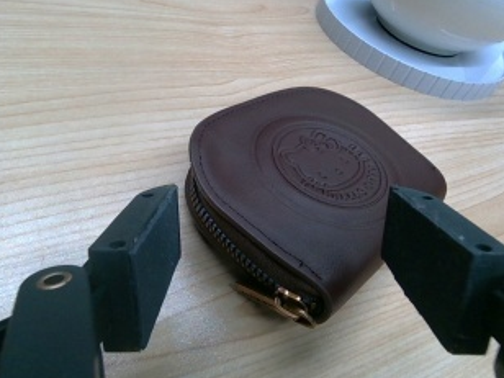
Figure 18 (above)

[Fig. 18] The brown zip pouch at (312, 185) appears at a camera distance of 13.5 cm.
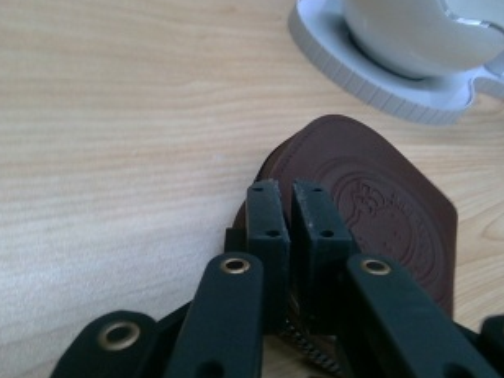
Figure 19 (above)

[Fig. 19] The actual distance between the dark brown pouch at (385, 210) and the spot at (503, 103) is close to 28.7 cm.
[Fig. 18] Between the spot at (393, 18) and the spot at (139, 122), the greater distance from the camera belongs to the spot at (393, 18).
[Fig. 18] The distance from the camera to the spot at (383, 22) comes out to 27.4 cm.
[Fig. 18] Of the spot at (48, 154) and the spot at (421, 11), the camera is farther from the spot at (421, 11).
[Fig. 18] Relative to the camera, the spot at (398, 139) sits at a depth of 17.1 cm.
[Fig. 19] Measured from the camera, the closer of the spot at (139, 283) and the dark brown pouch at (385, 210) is the spot at (139, 283).
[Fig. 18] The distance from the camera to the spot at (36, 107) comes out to 16.5 cm.
